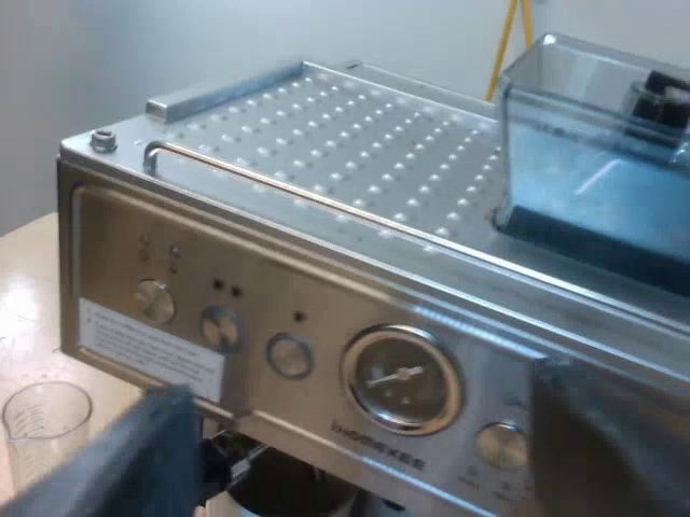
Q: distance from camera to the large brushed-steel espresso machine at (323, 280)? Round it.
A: about 24 cm
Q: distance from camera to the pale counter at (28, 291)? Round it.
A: about 69 cm
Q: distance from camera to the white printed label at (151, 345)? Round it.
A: about 28 cm
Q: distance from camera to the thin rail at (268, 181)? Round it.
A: about 26 cm
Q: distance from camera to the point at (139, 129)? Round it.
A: about 28 cm
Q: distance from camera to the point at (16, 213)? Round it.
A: about 150 cm
